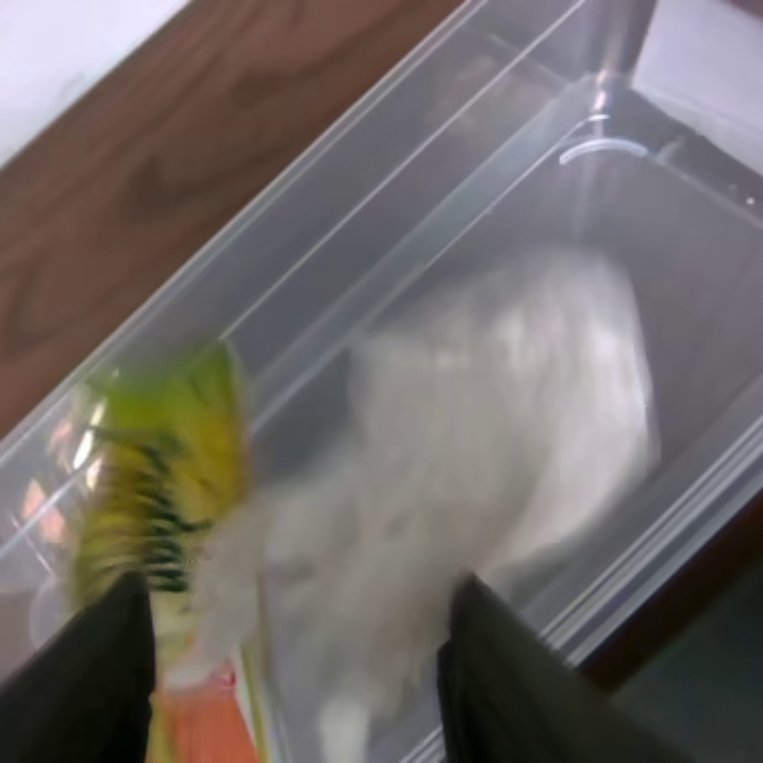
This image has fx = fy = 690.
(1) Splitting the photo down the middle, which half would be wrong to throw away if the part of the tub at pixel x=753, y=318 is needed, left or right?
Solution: Right.
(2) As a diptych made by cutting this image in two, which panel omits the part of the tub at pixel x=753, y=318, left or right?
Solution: Left.
